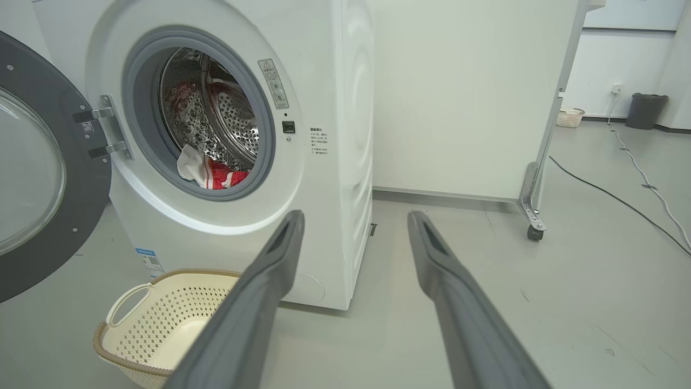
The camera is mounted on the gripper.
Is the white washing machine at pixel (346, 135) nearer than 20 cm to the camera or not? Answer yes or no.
no
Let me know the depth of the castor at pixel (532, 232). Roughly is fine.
About 94 cm.
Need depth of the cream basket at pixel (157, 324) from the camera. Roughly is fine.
Maybe 59 cm.
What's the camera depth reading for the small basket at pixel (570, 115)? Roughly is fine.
About 237 cm.
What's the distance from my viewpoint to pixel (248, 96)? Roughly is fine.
Its depth is about 45 cm.
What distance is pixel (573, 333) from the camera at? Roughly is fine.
Pixel (573, 333) sits about 61 cm away.
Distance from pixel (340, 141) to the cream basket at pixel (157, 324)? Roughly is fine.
About 57 cm apart.
